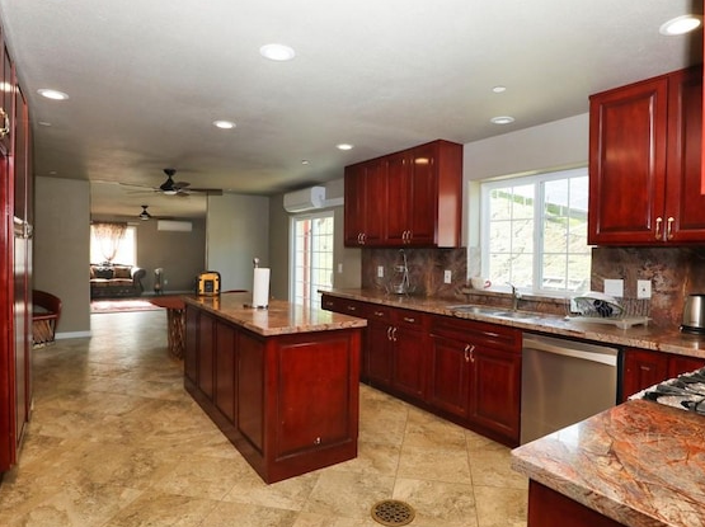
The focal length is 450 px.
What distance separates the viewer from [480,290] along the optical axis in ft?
13.1

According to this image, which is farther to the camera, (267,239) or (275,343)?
(267,239)

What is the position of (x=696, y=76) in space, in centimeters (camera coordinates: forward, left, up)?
(239, -183, 99)

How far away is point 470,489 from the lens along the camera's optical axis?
2453 millimetres

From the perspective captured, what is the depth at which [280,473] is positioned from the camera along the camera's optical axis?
2.55 m

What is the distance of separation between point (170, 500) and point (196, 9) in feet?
7.74

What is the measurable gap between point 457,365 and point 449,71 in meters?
2.03

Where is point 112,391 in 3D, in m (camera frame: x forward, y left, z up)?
(4.16, 2.20, -1.18)

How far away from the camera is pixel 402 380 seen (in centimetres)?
394

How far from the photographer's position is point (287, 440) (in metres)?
2.59

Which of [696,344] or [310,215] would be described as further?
[310,215]

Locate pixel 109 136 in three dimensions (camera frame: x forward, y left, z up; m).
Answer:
(4.14, 2.17, 1.13)

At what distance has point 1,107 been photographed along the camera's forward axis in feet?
6.88

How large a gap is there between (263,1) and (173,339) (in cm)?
445

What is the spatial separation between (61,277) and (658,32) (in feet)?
23.6

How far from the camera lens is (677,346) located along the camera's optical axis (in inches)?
84.2

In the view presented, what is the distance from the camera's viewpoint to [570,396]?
2619mm

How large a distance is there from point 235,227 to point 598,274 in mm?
6157

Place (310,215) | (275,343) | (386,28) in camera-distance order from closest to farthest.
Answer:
1. (386,28)
2. (275,343)
3. (310,215)

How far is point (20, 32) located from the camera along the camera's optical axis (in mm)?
2233

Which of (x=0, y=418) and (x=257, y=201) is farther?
(x=257, y=201)

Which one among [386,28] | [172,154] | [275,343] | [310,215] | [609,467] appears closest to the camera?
[609,467]

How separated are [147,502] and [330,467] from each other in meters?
1.01
